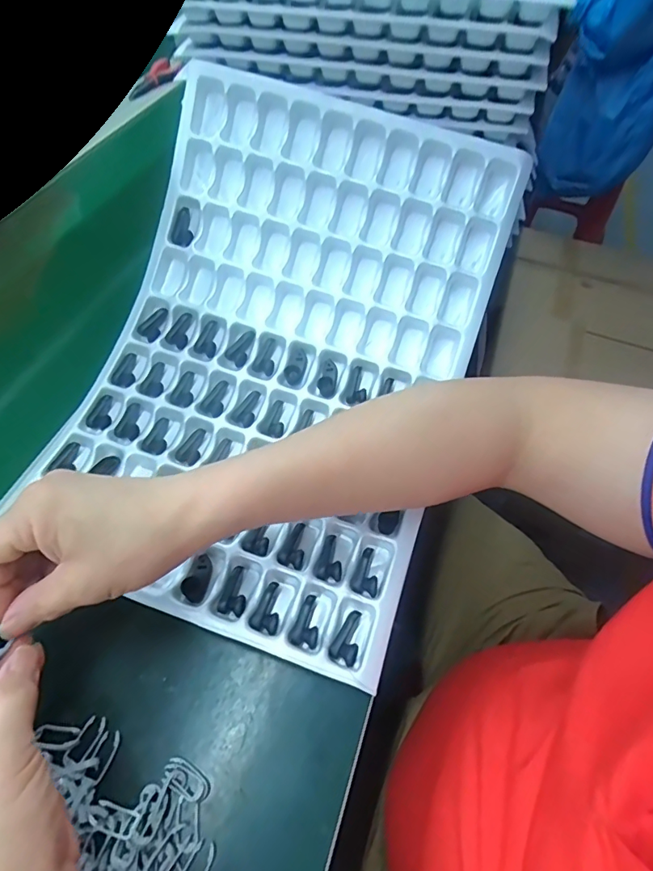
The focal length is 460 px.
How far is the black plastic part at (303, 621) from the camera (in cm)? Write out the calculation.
Edges: (311, 594), (301, 648)
True span ≈ 4.0 cm
Span in the image = sqrt((311 - 301)^2 + (648 - 594)^2) = 55 px
Depth = focal length * true span / span in the image = 460 * 4.0 / 55 = 33.5 cm
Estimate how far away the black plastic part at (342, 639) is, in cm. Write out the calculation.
Edges: (355, 610), (345, 666)
True span ≈ 4.1 cm
Span in the image = sqrt((355 - 345)^2 + (666 - 610)^2) = 57 px
Depth = focal length * true span / span in the image = 460 * 4.1 / 57 = 33.1 cm
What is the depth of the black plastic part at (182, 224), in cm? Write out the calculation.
Edges: (189, 208), (176, 245)
True span ≈ 3.9 cm
Span in the image = sqrt((189 - 176)^2 + (245 - 208)^2) = 39 px
Depth = focal length * true span / span in the image = 460 * 3.9 / 39 = 46.0 cm
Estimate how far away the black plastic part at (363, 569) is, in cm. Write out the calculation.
Edges: (373, 549), (360, 595)
True span ≈ 3.7 cm
Span in the image = sqrt((373 - 360)^2 + (595 - 549)^2) = 48 px
Depth = focal length * true span / span in the image = 460 * 3.7 / 48 = 35.5 cm
